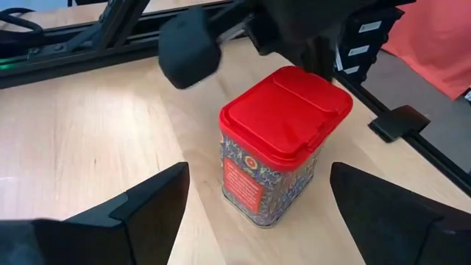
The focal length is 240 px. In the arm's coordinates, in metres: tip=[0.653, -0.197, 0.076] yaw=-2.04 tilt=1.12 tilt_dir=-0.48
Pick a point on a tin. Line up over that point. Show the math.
Tin: at (259, 175)
Where the gripper would land: (259, 176)
Error right in the image ~ 0.000 m
Error up in the image ~ 0.004 m
Image right, in the arm's axes = (cos(yaw), sin(yaw)) = (cos(-2.04), sin(-2.04)) = (-0.452, -0.892)
Image up, in the arm's axes = (-sin(yaw), cos(yaw)) = (0.892, -0.452)
Move = error right * image right + error up * image up = 0.000 * (-0.452, -0.892) + 0.004 * (0.892, -0.452) = (0.004, -0.002) m
Goal = tip + move = (0.653, -0.197) + (0.004, -0.002) = (0.657, -0.199) m
Distance to move = sqrt(0.004**2 + (-0.002)**2) = 0.004 m
Lined up before moving (within 0.02 m)? 0.004 < 0.02, so yes
